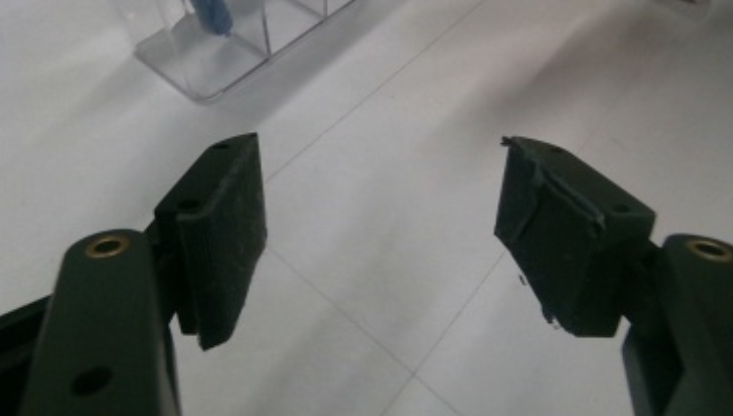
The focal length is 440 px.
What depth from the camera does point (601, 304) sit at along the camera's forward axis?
0.279 feet

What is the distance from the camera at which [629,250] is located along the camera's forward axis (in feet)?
0.263

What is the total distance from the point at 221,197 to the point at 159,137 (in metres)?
0.129

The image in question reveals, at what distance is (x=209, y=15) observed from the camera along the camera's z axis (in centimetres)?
19.0

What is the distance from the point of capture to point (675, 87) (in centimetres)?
22.7

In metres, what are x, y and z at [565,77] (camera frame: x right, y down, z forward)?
(0.101, -0.067, 0.225)

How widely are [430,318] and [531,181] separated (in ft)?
0.248

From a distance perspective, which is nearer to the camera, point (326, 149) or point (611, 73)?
point (326, 149)

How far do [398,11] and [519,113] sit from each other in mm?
92

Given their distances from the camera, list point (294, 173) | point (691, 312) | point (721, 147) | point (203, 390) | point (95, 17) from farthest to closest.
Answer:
1. point (95, 17)
2. point (721, 147)
3. point (294, 173)
4. point (203, 390)
5. point (691, 312)

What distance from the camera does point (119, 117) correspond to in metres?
0.195

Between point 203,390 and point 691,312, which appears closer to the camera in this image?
point 691,312

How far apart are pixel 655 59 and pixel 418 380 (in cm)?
21.5

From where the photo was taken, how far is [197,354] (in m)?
0.145

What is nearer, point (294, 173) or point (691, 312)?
point (691, 312)

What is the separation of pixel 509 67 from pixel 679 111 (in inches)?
3.35

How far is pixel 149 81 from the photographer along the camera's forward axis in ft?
0.681

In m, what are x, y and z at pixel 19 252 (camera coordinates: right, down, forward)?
(-0.131, 0.017, 0.159)

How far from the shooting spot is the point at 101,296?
0.208 ft

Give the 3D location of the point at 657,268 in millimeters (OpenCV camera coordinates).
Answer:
(49, 10, 75)

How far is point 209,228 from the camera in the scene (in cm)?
7.7

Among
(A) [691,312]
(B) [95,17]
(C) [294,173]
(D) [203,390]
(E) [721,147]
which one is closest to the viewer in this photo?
(A) [691,312]

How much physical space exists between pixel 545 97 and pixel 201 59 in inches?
6.53
